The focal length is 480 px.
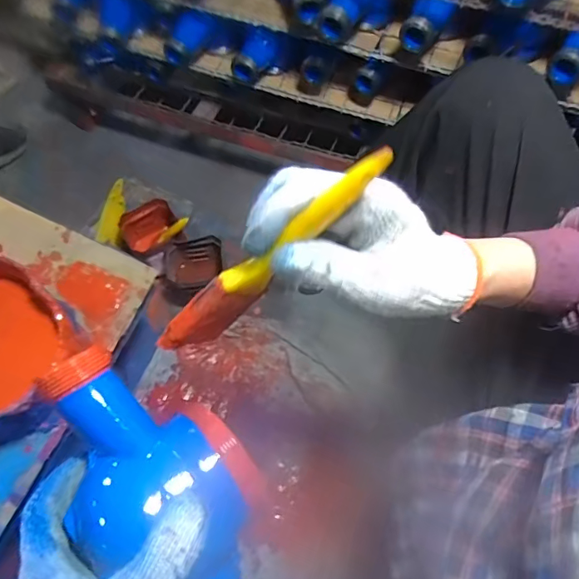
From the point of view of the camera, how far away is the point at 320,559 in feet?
2.126

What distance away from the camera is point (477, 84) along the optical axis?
1.268ft

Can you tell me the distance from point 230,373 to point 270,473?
156 millimetres

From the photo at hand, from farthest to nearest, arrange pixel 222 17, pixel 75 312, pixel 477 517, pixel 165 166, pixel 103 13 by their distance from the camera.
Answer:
1. pixel 165 166
2. pixel 103 13
3. pixel 222 17
4. pixel 75 312
5. pixel 477 517

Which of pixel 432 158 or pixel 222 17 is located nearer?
pixel 432 158

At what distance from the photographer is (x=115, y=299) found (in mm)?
531

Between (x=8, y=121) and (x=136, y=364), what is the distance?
22.09 inches

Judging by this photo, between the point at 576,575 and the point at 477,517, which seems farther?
the point at 477,517

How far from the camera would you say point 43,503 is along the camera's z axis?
261 mm

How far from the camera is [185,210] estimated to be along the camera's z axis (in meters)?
0.861

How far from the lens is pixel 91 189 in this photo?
2.833ft

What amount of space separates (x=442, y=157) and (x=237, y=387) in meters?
0.450

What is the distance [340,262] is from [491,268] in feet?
0.335

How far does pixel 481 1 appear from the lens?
1.611 feet

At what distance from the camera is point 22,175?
0.851 meters

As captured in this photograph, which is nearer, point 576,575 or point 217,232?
point 576,575

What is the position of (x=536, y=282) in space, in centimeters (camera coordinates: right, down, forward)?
(15.7, -0.5, 30.5)

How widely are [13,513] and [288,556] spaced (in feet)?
1.158

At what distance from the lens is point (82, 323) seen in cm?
51.9

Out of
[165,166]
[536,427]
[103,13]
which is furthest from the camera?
[165,166]

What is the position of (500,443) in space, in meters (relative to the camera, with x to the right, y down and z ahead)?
(0.170, 0.124, 0.385)

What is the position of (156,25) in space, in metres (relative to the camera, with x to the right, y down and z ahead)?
(-0.198, -0.394, 0.713)

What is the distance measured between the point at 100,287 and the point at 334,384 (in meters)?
0.349
